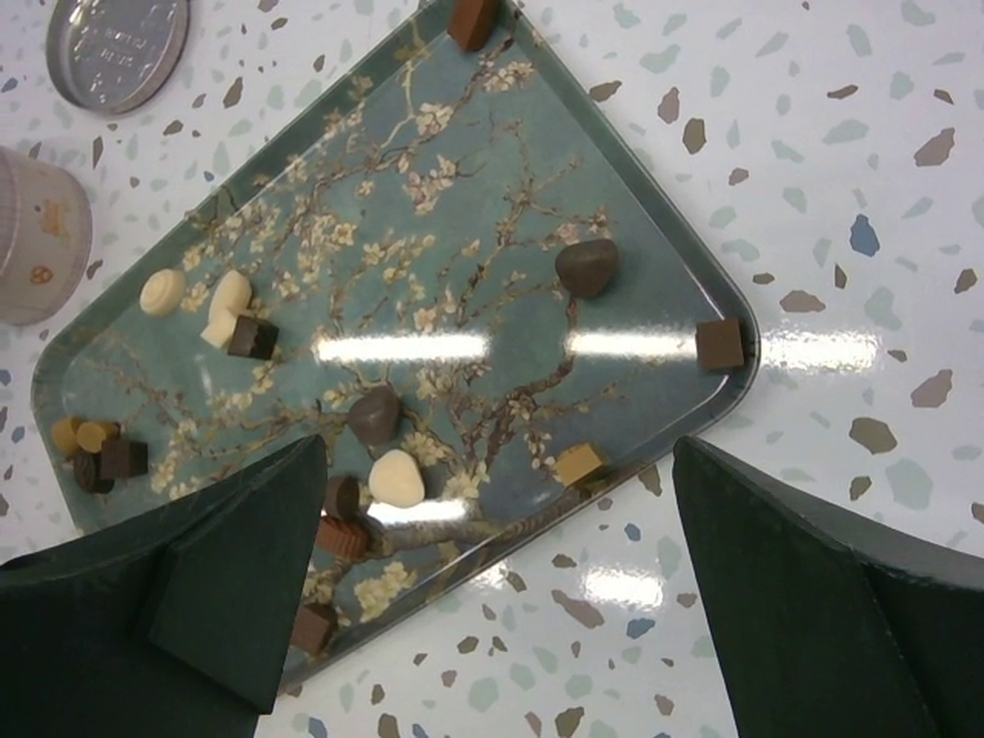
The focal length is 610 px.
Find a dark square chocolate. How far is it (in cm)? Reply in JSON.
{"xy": [254, 337], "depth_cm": 37.5}
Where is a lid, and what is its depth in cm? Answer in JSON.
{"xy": [114, 49], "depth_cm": 48.2}
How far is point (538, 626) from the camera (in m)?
0.33
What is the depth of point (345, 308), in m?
0.38
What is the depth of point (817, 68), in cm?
31.5
